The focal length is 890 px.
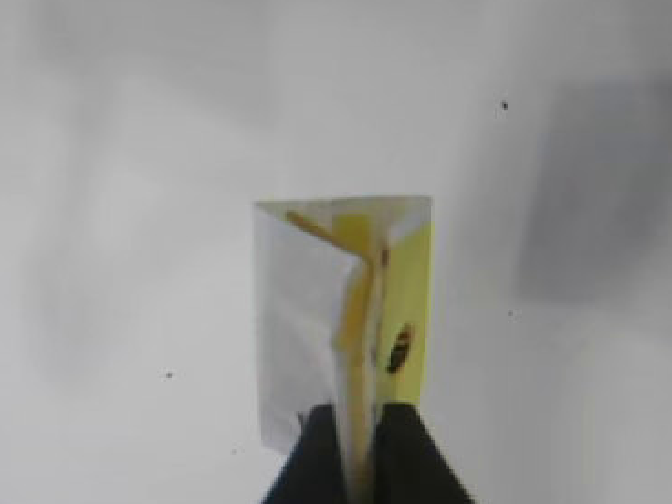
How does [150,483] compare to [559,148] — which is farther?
[150,483]

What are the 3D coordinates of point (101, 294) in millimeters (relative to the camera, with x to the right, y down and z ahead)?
(-47, 9, 182)

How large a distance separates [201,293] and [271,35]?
0.170 ft

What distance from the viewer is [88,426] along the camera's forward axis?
189mm

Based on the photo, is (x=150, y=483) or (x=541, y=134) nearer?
(x=541, y=134)

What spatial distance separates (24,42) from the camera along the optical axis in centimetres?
17.4

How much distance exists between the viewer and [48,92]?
175 millimetres

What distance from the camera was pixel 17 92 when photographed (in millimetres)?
176

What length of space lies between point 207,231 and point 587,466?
0.09 metres

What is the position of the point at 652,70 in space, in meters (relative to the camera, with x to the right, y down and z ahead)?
(0.055, -0.031, 0.154)

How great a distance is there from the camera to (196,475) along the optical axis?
7.37 inches

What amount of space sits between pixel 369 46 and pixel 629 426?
0.09 metres

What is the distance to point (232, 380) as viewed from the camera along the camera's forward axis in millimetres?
181

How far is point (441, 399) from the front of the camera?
0.571ft

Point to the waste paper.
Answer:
(344, 322)

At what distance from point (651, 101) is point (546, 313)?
42 millimetres

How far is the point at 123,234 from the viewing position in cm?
17.9

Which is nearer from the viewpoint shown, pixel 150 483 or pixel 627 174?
pixel 627 174
